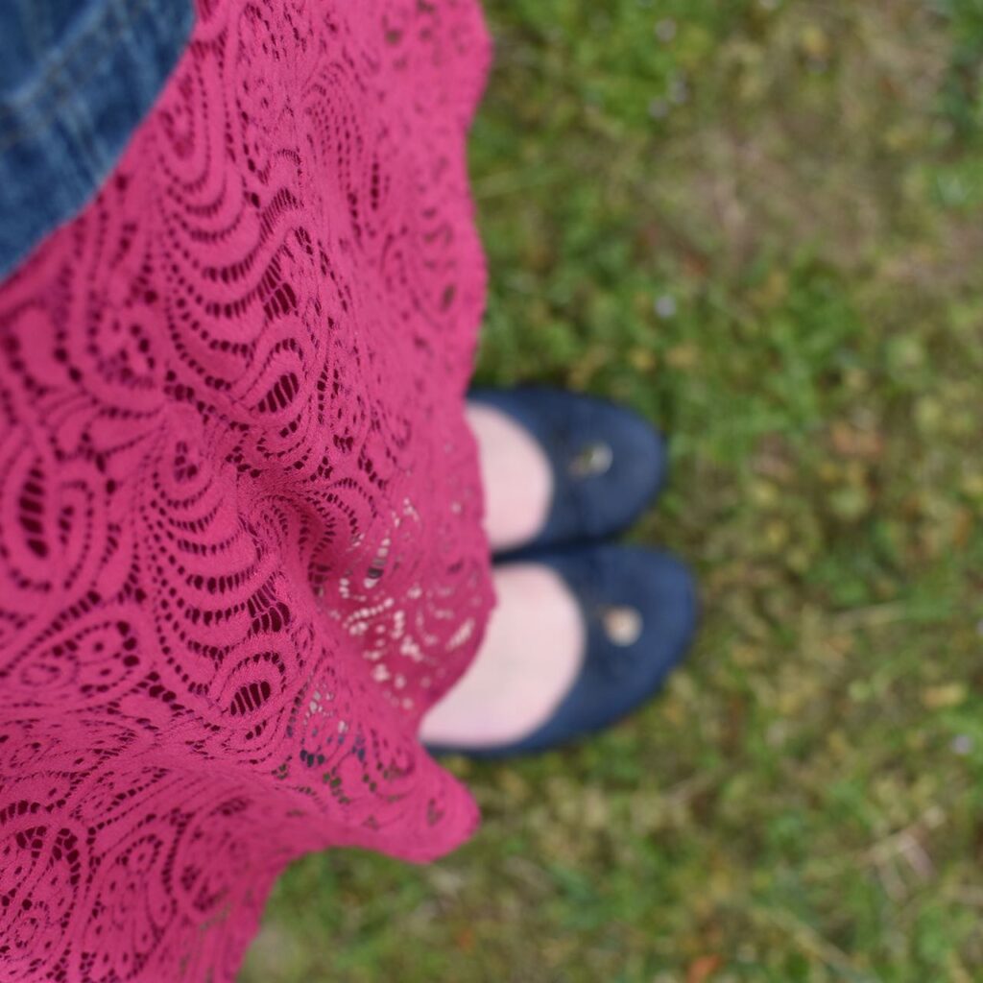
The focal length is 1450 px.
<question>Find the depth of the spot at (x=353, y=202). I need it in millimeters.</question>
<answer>Depth: 387 millimeters.</answer>
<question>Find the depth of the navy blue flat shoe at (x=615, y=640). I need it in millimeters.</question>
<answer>Depth: 599 millimeters.</answer>
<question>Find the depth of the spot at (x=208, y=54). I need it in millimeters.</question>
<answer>Depth: 323 millimeters.</answer>
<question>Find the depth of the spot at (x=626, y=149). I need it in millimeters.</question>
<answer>Depth: 621 millimeters.</answer>
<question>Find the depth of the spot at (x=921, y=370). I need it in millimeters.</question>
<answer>Depth: 613 millimeters.</answer>
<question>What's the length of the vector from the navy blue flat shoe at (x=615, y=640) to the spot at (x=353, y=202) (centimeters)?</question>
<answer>Approximately 26.8 centimeters.</answer>
